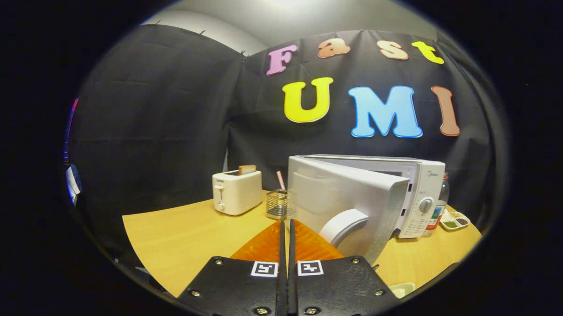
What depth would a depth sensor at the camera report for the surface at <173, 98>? The surface at <173, 98> lies at roughly 68.2 centimetres from the camera.
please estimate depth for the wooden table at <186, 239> The depth of the wooden table at <186, 239> is 32.3 centimetres.
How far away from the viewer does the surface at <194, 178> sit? From the lens, the surface at <194, 178> is about 84.7 centimetres away.
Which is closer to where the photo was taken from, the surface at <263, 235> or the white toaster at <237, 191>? Out of the surface at <263, 235> and the white toaster at <237, 191>, closest to the camera is the surface at <263, 235>.
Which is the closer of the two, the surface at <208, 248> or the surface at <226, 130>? Weighing the surface at <208, 248> against the surface at <226, 130> for camera distance, the nearer is the surface at <208, 248>.
